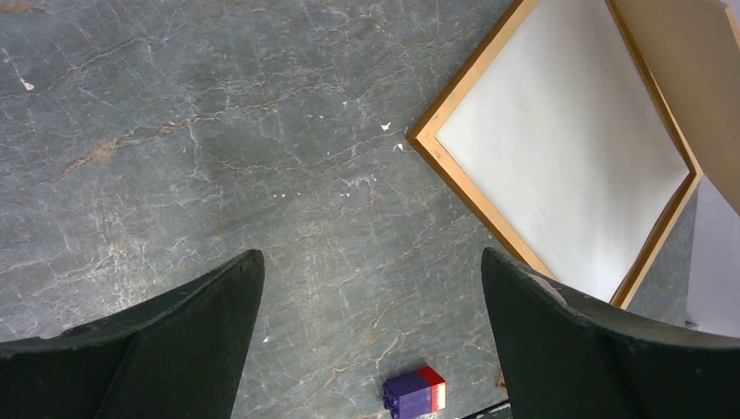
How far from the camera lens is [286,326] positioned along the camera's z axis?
1.137 feet

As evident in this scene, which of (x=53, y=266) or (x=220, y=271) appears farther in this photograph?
(x=53, y=266)

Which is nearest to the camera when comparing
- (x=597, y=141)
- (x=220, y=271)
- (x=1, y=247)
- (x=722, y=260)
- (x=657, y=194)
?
(x=220, y=271)

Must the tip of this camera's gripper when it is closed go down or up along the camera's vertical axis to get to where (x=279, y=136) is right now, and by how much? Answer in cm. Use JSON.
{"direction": "up", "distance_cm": 8.2}

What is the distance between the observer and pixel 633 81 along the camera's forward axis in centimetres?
52.1

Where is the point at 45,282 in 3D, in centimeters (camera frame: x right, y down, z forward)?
(-23.4, 5.1, 26.5)

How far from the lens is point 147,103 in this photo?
0.909 ft

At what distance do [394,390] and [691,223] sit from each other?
23.87 inches

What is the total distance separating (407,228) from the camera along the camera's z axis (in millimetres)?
390

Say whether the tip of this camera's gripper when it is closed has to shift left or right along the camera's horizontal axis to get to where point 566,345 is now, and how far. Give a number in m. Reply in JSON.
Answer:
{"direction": "right", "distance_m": 0.044}

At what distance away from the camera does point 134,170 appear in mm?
279

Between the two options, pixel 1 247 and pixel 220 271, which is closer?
pixel 220 271

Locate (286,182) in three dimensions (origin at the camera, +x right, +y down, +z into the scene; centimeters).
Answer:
(-7.8, -2.5, 32.9)

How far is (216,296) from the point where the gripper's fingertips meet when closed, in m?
0.062

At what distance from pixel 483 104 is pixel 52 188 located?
388 mm

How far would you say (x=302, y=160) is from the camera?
333mm

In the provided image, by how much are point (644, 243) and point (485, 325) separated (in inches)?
12.66

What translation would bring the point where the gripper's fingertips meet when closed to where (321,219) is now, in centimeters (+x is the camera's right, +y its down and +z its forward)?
(-4.8, -1.1, 19.8)

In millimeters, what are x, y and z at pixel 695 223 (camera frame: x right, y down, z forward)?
(555, 23, 649)

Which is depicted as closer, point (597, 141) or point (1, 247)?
point (1, 247)

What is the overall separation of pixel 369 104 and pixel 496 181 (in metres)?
0.177

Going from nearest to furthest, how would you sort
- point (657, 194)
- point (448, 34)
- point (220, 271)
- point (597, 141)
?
point (220, 271), point (448, 34), point (597, 141), point (657, 194)

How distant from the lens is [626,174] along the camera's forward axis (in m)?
0.542

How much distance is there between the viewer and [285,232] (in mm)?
335

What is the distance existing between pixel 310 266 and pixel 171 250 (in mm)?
116

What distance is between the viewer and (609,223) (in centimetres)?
53.8

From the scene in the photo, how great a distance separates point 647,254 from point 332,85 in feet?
1.769
